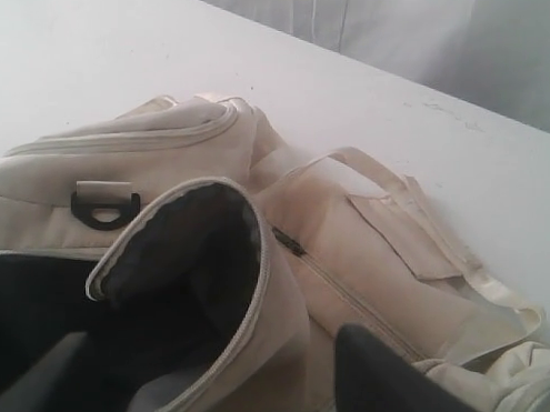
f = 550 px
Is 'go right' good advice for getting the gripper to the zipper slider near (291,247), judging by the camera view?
yes
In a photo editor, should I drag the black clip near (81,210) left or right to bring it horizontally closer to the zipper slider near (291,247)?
right
